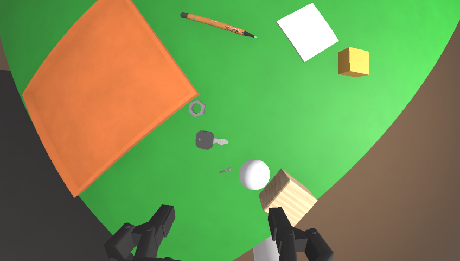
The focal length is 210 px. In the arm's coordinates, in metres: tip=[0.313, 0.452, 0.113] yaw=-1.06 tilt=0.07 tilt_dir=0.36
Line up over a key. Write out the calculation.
Key: at (208, 140)
Spot straight below the gripper: (226, 163)
Error right in the image ≈ -0.023 m
Error up in the image ≈ 0.032 m
Image right, in the arm's axes = (cos(yaw), sin(yaw)) = (cos(-1.06), sin(-1.06)) = (0.489, -0.872)
Image up, in the arm's axes = (-sin(yaw), cos(yaw)) = (0.872, 0.489)
Move = error right × image right + error up × image up = -0.023 × (0.489, -0.872) + 0.032 × (0.872, 0.489) = (0.017, 0.036) m
New position = tip + move = (0.313, 0.452) + (0.017, 0.036) = (0.330, 0.488) m
Distance to move = √(0.017² + 0.036²) = 0.040 m
Lined up already (within 0.02 m)? 0.040 ≥ 0.02, so no
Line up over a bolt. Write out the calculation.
Bolt: at (225, 170)
Spot straight below the gripper: (226, 163)
Error right in the image ≈ 0.000 m
Error up in the image ≈ -0.008 m
Image right, in the arm's axes = (cos(yaw), sin(yaw)) = (cos(-1.06), sin(-1.06)) = (0.489, -0.872)
Image up, in the arm's axes = (-sin(yaw), cos(yaw)) = (0.872, 0.489)
Move = error right × image right + error up × image up = 0.000 × (0.489, -0.872) + (-0.008) × (0.872, 0.489) = (-0.007, -0.004) m
New position = tip + move = (0.313, 0.452) + (-0.007, -0.004) = (0.306, 0.448) m
Distance to move = √((-0.007)² + (-0.004)²) = 0.008 m
Lined up already (within 0.02 m)? 0.008 < 0.02, so yes
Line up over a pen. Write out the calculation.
Pen: at (216, 24)
Spot straight below the gripper: (226, 163)
Error right in the image ≈ -0.013 m
Error up in the image ≈ 0.186 m
Image right, in the arm's axes = (cos(yaw), sin(yaw)) = (cos(-1.06), sin(-1.06)) = (0.489, -0.872)
Image up, in the arm's axes = (-sin(yaw), cos(yaw)) = (0.872, 0.489)
Move = error right × image right + error up × image up = -0.013 × (0.489, -0.872) + 0.186 × (0.872, 0.489) = (0.156, 0.102) m
New position = tip + move = (0.313, 0.452) + (0.156, 0.102) = (0.469, 0.554) m
Distance to move = √(0.156² + 0.102²) = 0.186 m
Lined up already (within 0.02 m)? 0.186 ≥ 0.02, so no
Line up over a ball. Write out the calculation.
Ball: at (254, 174)
Spot straight below the gripper: (226, 163)
Error right in the image ≈ 0.034 m
Error up in the image ≈ -0.002 m
Image right, in the arm's axes = (cos(yaw), sin(yaw)) = (cos(-1.06), sin(-1.06)) = (0.489, -0.872)
Image up, in the arm's axes = (-sin(yaw), cos(yaw)) = (0.872, 0.489)
Move = error right × image right + error up × image up = 0.034 × (0.489, -0.872) + (-0.002) × (0.872, 0.489) = (0.015, -0.031) m
New position = tip + move = (0.313, 0.452) + (0.015, -0.031) = (0.328, 0.421) m
Distance to move = √(0.015² + (-0.031)²) = 0.034 m
Lined up already (within 0.02 m)? 0.034 ≥ 0.02, so no
